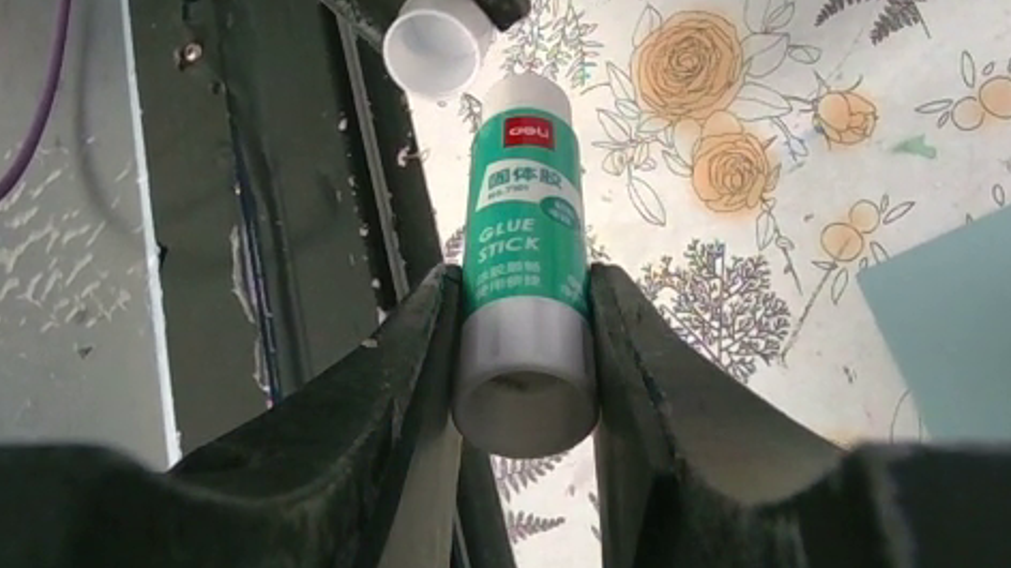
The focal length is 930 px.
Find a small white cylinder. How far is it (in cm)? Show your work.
Position in the image: (438, 41)
Opposite edges: (398, 13), (479, 67)
Apparent size = √((479 − 398)² + (67 − 13)²) = 97 px
Real size ≈ 2.0 cm
Distance = focal length × real size / apparent size = 930 × 2.0 / 97 = 19.2 cm
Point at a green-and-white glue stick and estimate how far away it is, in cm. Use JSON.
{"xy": [525, 386], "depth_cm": 11.8}
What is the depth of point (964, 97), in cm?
27.0
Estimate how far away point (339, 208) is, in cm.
38.4
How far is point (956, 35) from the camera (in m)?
0.274
